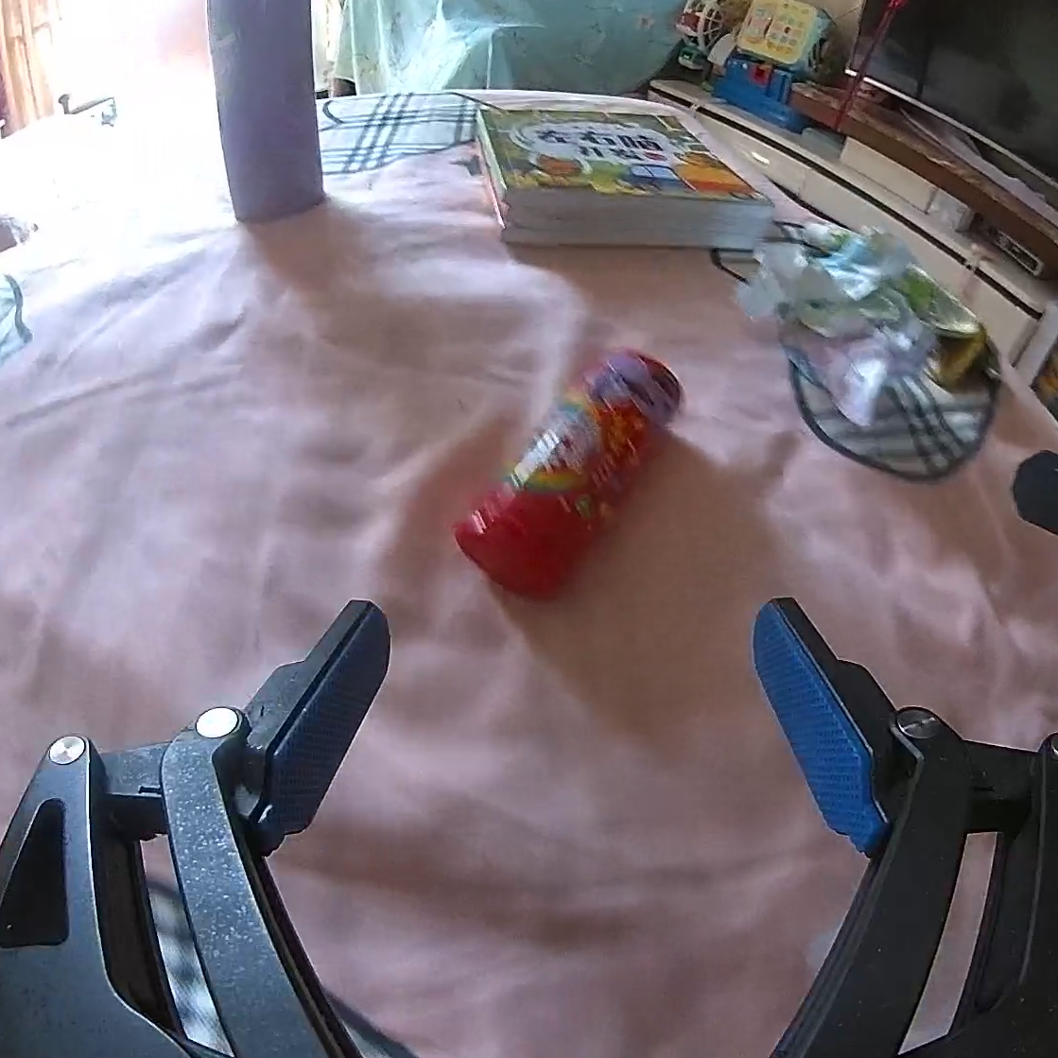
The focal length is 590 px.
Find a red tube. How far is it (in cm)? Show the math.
Position in the image: (570, 470)
Opposite edges: (534, 437), (616, 504)
Apparent span = sqrt((616 - 534)^2 + (504 - 437)^2) = 106 px
Actual span: about 3.1 cm
Depth = focal length * actual span / apparent span = 590 * 3.1 / 106 = 17.3 cm
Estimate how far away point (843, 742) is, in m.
0.071
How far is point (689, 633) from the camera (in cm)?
16.1
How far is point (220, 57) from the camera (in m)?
0.229
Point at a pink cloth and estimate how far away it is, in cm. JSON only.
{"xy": [215, 447], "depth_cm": 18.6}
